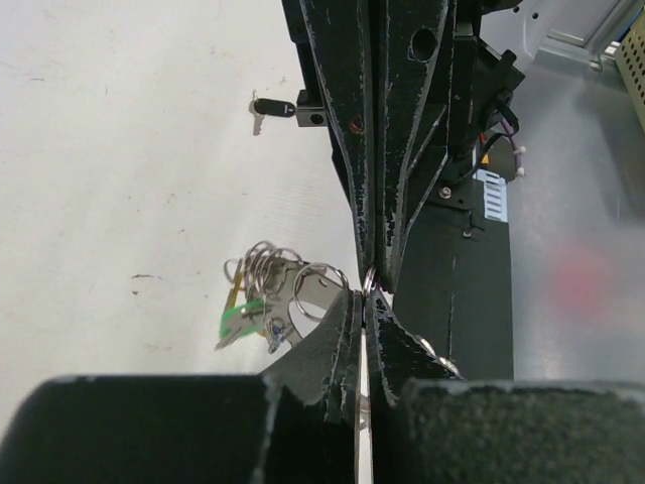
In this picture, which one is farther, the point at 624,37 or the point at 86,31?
the point at 624,37

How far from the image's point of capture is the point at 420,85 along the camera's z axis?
139mm

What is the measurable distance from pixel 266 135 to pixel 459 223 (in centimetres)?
23.7

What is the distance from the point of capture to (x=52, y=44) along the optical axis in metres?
0.51

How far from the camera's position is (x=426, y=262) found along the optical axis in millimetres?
452

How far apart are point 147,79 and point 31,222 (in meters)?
0.20

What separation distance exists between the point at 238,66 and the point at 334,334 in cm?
50.7

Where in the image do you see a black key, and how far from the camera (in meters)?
(273, 106), 0.516 meters

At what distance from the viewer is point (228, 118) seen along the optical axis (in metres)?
0.50

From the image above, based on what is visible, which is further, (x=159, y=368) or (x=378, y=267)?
(x=159, y=368)

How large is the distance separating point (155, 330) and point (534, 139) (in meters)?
0.51

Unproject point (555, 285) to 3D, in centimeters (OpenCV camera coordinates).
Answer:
(26.1, 4.9, 46.4)

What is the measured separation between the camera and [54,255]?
1.343ft

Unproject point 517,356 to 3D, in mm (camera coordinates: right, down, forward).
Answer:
(195, 115, 419)

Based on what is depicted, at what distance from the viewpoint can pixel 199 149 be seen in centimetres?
48.0

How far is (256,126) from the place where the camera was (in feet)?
1.65

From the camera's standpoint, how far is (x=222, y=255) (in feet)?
1.41

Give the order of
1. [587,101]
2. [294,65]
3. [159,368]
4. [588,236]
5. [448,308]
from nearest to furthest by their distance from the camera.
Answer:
[159,368] < [448,308] < [588,236] < [294,65] < [587,101]
